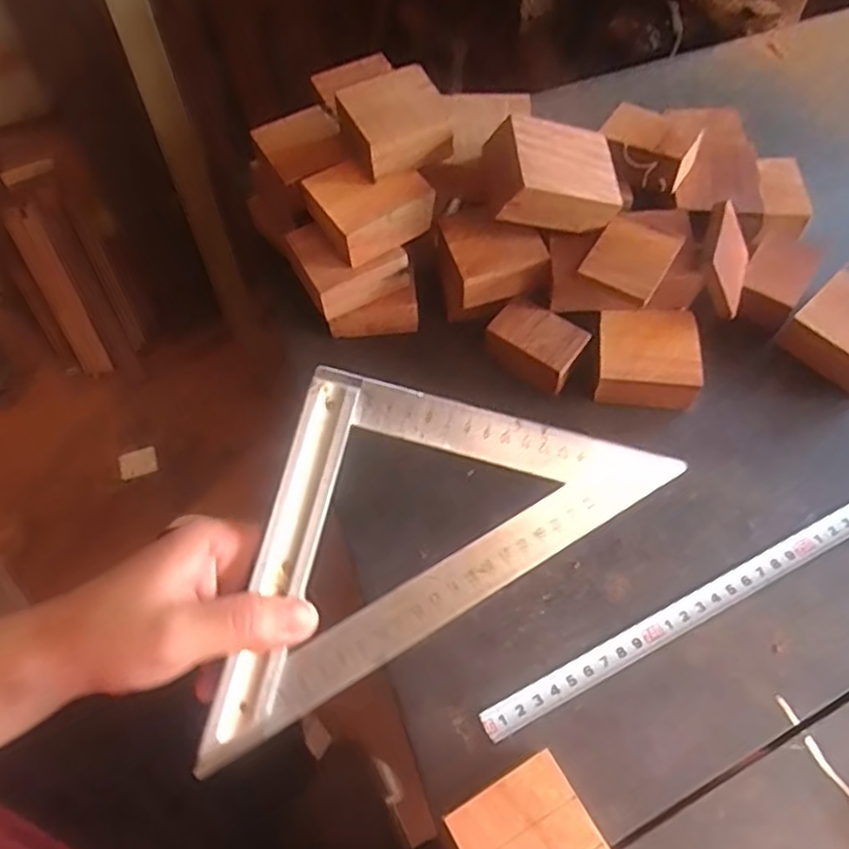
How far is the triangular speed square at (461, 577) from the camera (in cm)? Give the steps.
Edge pixels: (195, 777), (684, 463)
Physical size: about 28.0 cm
Apparent size = sqrt((684 - 195)^2 + (777 - 463)^2) = 581 px
Focal length: about 690 px
Depth = focal length * physical size / apparent size = 690 * 28.0 / 581 = 33.3 cm
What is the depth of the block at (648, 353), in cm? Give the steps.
Edge pixels: (598, 360), (703, 360)
Physical size: about 6.4 cm
Apparent size = 703 - 598 = 105 px
Depth = focal length * physical size / apparent size = 690 * 6.4 / 105 = 42.1 cm
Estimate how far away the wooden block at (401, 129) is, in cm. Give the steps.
Edge pixels: (346, 140), (447, 103)
Physical size: about 6.4 cm
Apparent size = sqrt((447 - 346)^2 + (140 - 103)^2) = 108 px
Depth = focal length * physical size / apparent size = 690 * 6.4 / 108 = 40.9 cm
